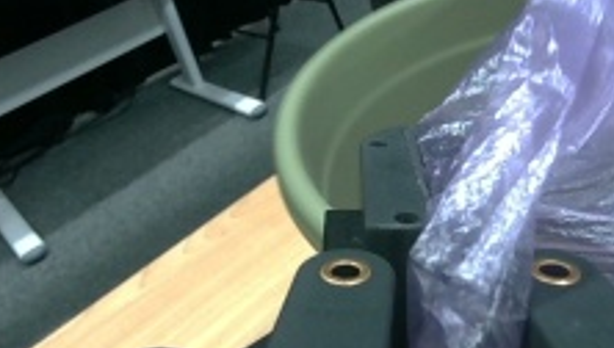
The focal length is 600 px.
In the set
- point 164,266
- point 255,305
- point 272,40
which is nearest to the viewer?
point 255,305

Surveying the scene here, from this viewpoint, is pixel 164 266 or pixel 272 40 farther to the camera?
pixel 272 40

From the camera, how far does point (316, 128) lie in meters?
0.225

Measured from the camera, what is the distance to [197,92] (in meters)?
2.157

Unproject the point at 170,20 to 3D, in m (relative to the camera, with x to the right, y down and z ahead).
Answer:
(-0.455, -0.518, 2.073)

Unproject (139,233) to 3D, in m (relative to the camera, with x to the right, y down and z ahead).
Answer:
(-0.437, 0.157, 1.637)

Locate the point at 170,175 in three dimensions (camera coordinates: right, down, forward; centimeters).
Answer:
(-40.0, 0.4, 183.2)

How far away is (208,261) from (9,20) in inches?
68.28

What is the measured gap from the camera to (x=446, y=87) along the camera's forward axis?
0.953 feet

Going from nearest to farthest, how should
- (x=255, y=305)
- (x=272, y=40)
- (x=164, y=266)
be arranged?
(x=255, y=305) < (x=164, y=266) < (x=272, y=40)

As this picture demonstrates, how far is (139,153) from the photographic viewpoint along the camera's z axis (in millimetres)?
1971

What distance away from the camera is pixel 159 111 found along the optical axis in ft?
7.136

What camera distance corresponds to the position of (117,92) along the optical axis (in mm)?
2298

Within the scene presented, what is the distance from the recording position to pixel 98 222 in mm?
1718

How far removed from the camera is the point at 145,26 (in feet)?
6.780

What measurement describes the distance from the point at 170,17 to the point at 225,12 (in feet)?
1.425

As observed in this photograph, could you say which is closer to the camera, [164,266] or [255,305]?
[255,305]

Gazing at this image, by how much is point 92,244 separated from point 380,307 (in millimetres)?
1688

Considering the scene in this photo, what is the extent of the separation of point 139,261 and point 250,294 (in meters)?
1.191

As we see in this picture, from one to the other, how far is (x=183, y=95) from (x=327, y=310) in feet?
7.338

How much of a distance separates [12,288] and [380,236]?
5.521 ft

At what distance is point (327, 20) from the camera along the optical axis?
2.493 meters
